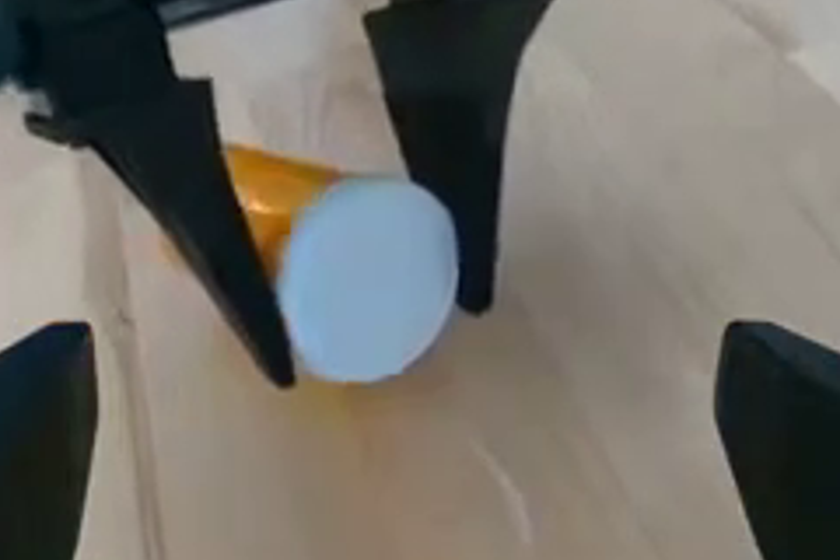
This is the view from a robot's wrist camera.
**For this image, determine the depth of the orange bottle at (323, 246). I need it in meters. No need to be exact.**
The camera is 0.24 m from the orange bottle at (323, 246).

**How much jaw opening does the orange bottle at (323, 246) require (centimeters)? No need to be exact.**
Just about 4 cm.

